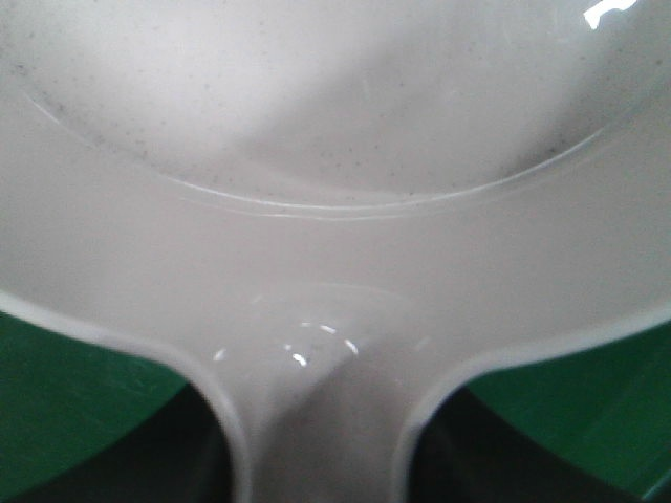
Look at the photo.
**Question:** What distance is there between the spot at pixel <99, 299> and the spot at pixel <22, 202>? (in inches) Return JSON.
**Answer:** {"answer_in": 1.0}

**Question:** Hey, which is nearer the camera, the spot at pixel <464, 315> or the spot at pixel <379, 111>? Return JSON.
**Answer:** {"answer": "spot at pixel <464, 315>"}

**Question:** Distance of the spot at pixel <143, 441> from the lens? (in inches) Return JSON.
**Answer:** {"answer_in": 2.9}

**Question:** ok so the spot at pixel <371, 432> and the spot at pixel <22, 202>, which one is further away from the camera in this shot
Return JSON.
**Answer:** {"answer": "spot at pixel <22, 202>"}

